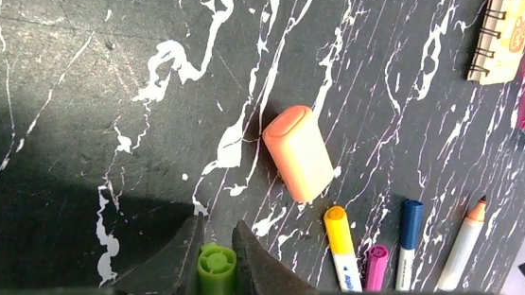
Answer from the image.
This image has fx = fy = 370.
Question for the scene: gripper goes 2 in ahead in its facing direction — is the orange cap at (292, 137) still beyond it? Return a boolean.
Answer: false
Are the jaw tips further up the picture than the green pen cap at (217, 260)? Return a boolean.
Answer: True.
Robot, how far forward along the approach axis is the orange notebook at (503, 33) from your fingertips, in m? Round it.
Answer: About 0.16 m.
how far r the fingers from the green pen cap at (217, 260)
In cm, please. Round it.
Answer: Roughly 3 cm.
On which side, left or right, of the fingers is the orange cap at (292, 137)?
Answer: Confirmed: right.
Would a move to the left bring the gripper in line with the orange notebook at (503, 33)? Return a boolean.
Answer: false
